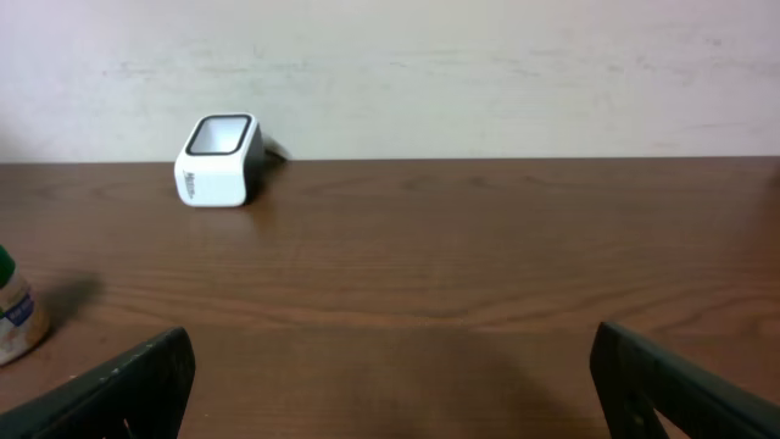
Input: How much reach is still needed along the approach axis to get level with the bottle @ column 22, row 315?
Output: 167 millimeters
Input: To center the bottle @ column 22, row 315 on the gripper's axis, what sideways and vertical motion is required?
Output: 279 millimeters to the left, then 121 millimeters down
